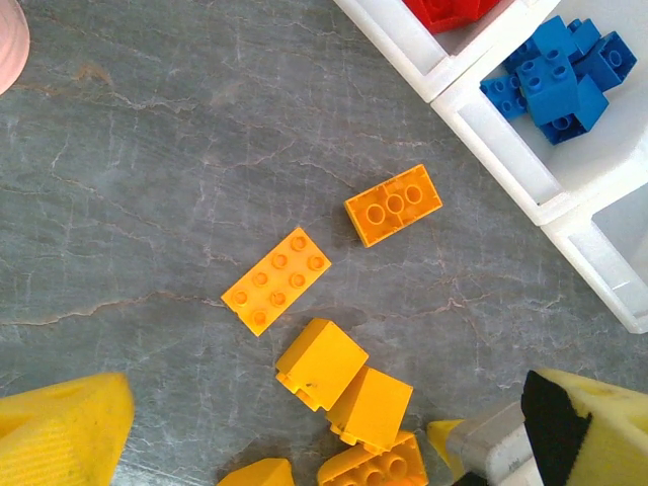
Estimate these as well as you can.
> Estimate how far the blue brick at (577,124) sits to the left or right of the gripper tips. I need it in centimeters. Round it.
right 20 cm
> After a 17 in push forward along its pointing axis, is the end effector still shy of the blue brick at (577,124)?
no
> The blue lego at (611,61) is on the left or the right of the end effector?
right
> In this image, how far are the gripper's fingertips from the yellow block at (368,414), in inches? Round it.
about 6 in
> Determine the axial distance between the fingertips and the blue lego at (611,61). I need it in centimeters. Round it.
about 27 cm
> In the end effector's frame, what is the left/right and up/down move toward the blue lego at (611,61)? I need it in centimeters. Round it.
right 22 cm; up 7 cm
